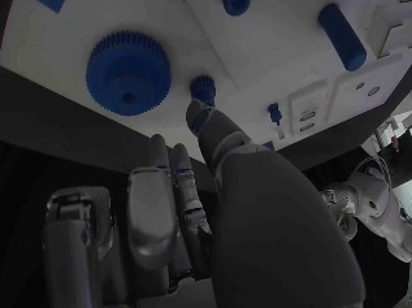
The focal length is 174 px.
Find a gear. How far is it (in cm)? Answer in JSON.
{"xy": [129, 72], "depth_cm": 9.2}
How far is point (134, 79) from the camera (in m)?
0.10
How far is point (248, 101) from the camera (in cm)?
19.2
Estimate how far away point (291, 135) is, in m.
0.31
